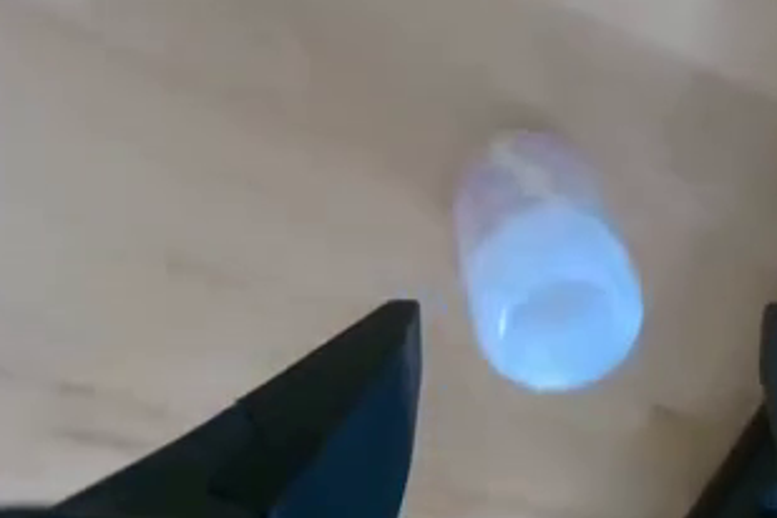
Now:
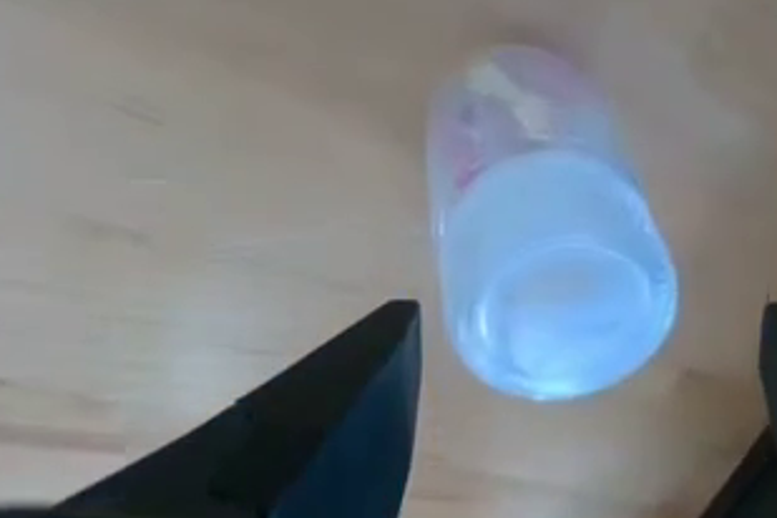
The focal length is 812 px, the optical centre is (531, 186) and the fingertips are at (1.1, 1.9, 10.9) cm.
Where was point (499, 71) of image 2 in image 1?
[508, 148]
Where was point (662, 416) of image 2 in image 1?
[637, 447]
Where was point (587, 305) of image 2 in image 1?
[575, 323]
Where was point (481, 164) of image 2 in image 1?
[496, 216]
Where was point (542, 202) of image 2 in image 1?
[548, 241]
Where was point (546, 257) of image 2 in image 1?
[547, 286]
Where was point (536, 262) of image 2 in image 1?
[539, 289]
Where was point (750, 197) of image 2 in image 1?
[706, 257]
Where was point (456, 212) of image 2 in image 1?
[485, 250]
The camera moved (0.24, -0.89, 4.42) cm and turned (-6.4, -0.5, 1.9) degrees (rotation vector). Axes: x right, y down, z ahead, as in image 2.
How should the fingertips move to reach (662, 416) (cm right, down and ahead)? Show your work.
Same point in image 1: (637, 447)
Lens distortion: small
With the camera's turn undone = (637, 447) rotated by (6.4, 0.5, -1.9) degrees = (648, 347)
Disparity in y = 347 − 416 = -69 px
Pixels from centre = 347 − 186 = 161 px
Depth = (focal length × move down − pixels from centre × move ahead) / disparity = (812 × (-0.89) − 161 × 4.42) / (-69) = (-722.68 − 711.62) / (-69) = -1434.3 / (-69) = 20.8 cm
Right of the camera = (x − centre x) × depth / focal length = (662 − 531) × 20.8 / 812 = 3.4 cm
Down from the camera = (y − centre y) × depth / focal length = (416 − 186) × 20.8 / 812 = 5.9 cm
From the fingertips = (right, down, depth) − fingertips = (3.4, 5.9, 20.8) − (1.1, 1.9, 10.9) = (2.3, 4.0, 9.9) cm
Between the fingers? no
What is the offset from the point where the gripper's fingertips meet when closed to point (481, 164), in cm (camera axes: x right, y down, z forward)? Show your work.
Same point in image 1: (496, 216)
Lens distortion: small
With the camera's turn undone = (496, 216) rotated by (6.4, 0.5, -1.9) degrees = (503, 126)
Disparity in y = 126 − 164 = -38 px
Pixels from centre = 126 − 186 = -60 px
Depth = (focal length × move down − pixels from centre × move ahead) / disparity = (812 × (-0.89) − (-60) × 4.42) / (-38) = (-722.68 − (-265.2)) / (-38) = -457.48 / (-38) = 12.0 cm
Right of the camera = (x − centre x) × depth / focal length = (481 − 531) × 12.0 / 812 = -0.7 cm
Down from the camera = (y − centre y) × depth / focal length = (164 − 186) × 12.0 / 812 = -0.3 cm
From the fingertips = (right, down, depth) − fingertips = (-0.7, -0.3, 12.0) − (1.1, 1.9, 10.9) = (-1.8, -2.2, 1.1) cm
Between the fingers? no
